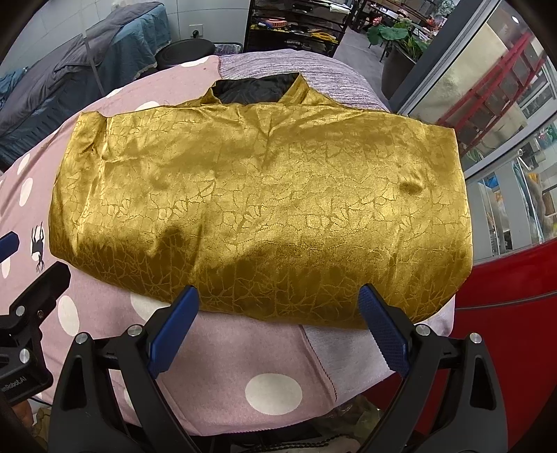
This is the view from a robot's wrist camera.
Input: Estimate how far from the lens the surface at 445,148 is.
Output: 0.178 meters.
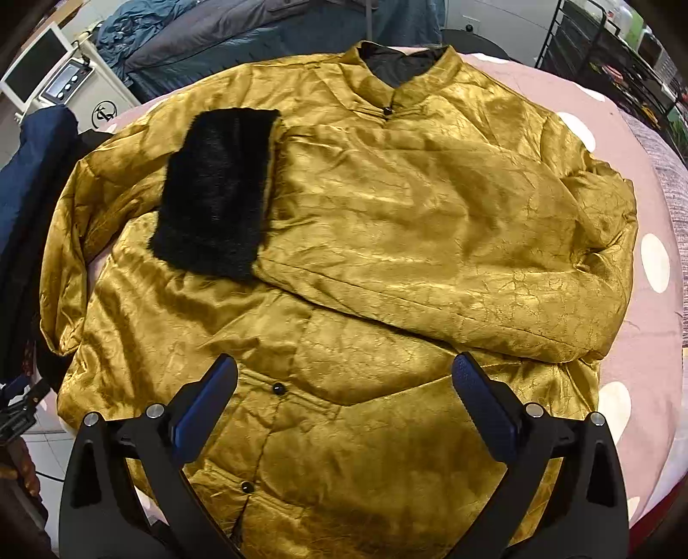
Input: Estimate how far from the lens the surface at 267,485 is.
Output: 0.148 meters.
